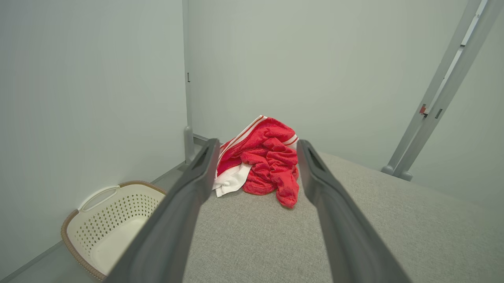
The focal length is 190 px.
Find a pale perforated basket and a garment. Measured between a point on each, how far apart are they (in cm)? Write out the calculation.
Pale perforated basket: pixel (102, 226), depth ~ 56.7 cm
Garment: pixel (258, 156), depth ~ 37.2 cm
Offset across the image ~ 52.1 cm
Depth offset = 56.7 - 37.2 = 19.5 cm
Total distance = sqrt(offset across the image**2 + depth offset**2) = sqrt(52.1**2 + 19.5**2) = 55.6 cm
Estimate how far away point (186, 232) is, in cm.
6.6
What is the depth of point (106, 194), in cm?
56.4
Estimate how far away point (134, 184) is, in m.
0.620
